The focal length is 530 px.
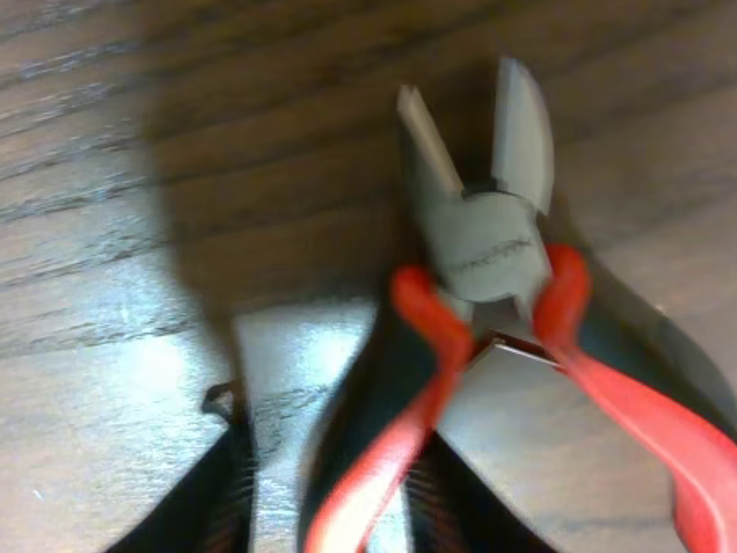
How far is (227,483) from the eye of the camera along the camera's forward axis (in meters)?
0.071

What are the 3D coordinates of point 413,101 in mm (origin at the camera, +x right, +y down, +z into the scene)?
(6, -22, 67)

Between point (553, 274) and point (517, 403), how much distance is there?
0.100ft

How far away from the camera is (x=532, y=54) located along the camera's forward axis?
6.6cm

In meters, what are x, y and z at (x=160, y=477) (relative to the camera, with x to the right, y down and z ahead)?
(-0.039, 0.038, 0.097)

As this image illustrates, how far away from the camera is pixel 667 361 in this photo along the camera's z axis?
92mm

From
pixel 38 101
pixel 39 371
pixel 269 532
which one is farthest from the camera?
pixel 269 532

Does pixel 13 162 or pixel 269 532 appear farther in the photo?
pixel 269 532

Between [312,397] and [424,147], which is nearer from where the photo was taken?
[424,147]

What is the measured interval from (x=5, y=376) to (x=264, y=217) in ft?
0.175

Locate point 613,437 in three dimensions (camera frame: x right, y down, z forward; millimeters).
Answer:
(45, 29, 100)

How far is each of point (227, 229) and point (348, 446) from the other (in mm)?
39

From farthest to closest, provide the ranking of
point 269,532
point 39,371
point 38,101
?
point 269,532 → point 39,371 → point 38,101

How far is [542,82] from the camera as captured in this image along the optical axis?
0.068 meters

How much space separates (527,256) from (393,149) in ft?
0.074

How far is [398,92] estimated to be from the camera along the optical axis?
0.067m

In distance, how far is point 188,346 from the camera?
8.3 centimetres

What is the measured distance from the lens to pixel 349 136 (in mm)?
69

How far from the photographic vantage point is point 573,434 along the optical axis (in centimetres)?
9.9

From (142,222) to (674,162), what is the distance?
0.242 feet

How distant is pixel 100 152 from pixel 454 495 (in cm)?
6.5

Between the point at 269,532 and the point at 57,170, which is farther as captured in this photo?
the point at 269,532

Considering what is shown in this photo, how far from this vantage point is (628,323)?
8.7 cm
